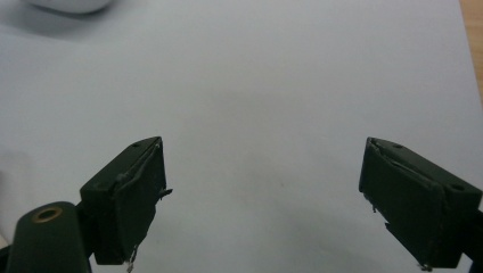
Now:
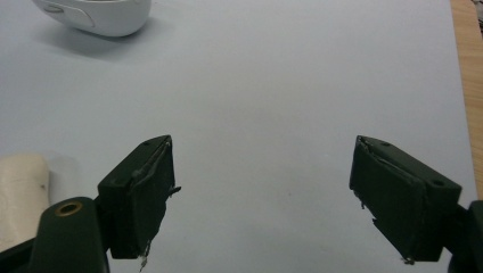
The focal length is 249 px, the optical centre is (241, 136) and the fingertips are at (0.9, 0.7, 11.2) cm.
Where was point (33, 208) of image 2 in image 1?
out of view
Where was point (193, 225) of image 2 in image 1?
[177, 225]
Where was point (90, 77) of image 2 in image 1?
[50, 60]
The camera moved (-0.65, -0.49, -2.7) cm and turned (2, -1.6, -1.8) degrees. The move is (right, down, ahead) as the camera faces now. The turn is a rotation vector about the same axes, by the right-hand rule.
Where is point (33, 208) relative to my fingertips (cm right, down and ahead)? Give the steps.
In image 1: out of view, so can't triangulate
Depth by eye ≈ 14.3 cm
Right of the camera ≈ -12.1 cm
Down from the camera ≈ 4.2 cm
Offset = (right, down, depth) - fingertips = (-12.1, 4.2, 14.3) - (0.9, 0.7, 11.2) = (-13.0, 3.5, 3.1) cm
Between the fingers? no
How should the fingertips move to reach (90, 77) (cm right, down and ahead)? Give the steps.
In image 1: (50, 60)
Lens distortion: small
With the camera's turn undone = (50, 60) rotated by (-2, 1.6, 1.8) degrees = (65, 65)
Parallax in x = 65 - 90 = -25 px
Pixels from centre = 65 - 241 = -176 px
Depth = (focal length × move right - pixels from centre × move ahead) / parallax = (249 × (-0.65) - (-176) × (-2.7)) / (-25) = (-161.85 - 475.2) / (-25) = -637.05 / (-25) = 25.5 cm
Right of the camera = (x - centre x) × depth / focal length = (90 - 241) × 25.5 / 249 = -15.5 cm
Down from the camera = (y - centre y) × depth / focal length = (77 - 136) × 25.5 / 249 = -6.0 cm
Offset = (right, down, depth) - fingertips = (-15.5, -6.0, 25.5) - (0.9, 0.7, 11.2) = (-16.4, -6.7, 14.3) cm
Between the fingers? no
